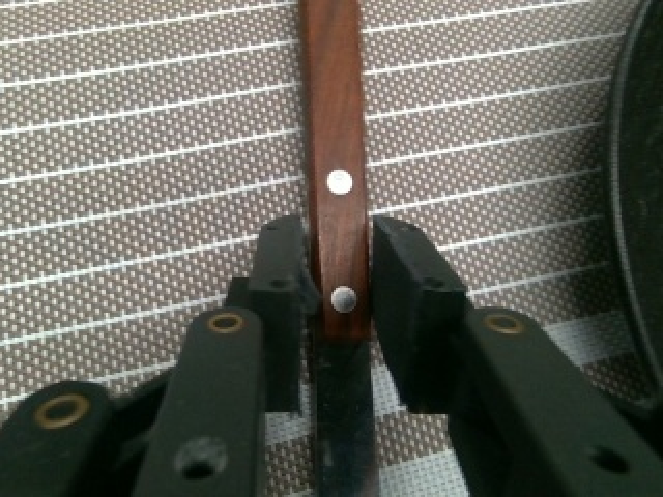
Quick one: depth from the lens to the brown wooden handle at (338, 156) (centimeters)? Its depth is about 9.8 centimeters.
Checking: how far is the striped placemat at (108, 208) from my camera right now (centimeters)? Approximately 10.6 centimeters.
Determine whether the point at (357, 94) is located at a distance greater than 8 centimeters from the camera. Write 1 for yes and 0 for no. 1
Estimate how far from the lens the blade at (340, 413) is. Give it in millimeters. Close to 90 millimeters.
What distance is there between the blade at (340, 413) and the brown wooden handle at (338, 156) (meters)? Roughly 0.053 meters.
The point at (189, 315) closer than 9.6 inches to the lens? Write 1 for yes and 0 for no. 1
